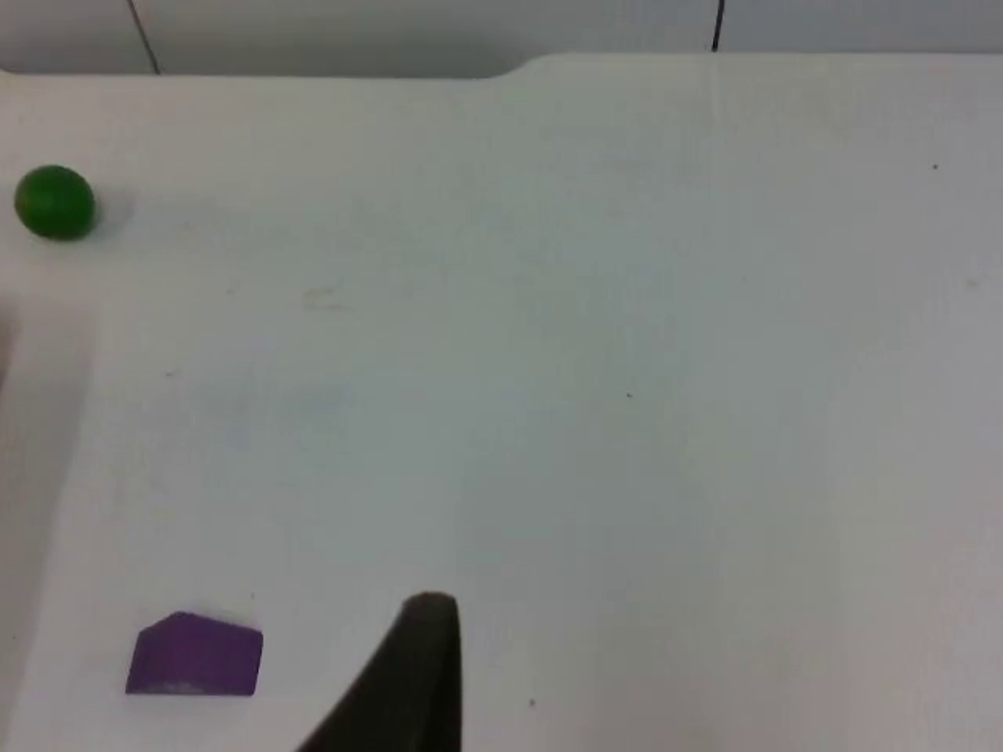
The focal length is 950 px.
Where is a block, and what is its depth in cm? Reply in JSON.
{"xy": [193, 654], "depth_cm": 41.5}
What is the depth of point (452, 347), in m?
0.530
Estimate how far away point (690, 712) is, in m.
0.415
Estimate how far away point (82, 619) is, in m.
0.451
